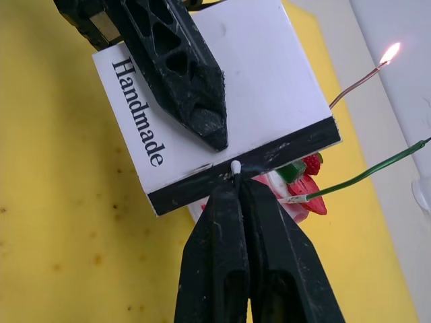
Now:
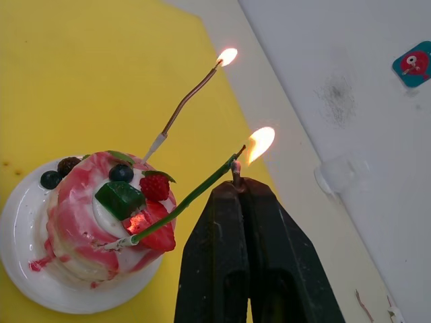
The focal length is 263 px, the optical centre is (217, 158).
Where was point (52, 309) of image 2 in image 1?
hidden
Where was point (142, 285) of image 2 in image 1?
hidden
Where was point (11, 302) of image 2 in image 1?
hidden
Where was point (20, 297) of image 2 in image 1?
hidden
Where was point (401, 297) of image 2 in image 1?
out of view
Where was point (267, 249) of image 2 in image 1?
on the gripper
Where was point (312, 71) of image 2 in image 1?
[422, 81]
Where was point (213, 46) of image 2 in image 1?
[326, 49]
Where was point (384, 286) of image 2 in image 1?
out of view
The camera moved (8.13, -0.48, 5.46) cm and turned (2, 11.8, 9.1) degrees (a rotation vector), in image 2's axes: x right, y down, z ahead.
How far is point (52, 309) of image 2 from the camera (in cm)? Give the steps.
Match in image 1: hidden, so can't triangulate
Depth ≈ 16.1 cm
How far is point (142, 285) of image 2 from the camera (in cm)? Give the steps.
Match in image 1: hidden, so can't triangulate
Depth ≈ 20.2 cm
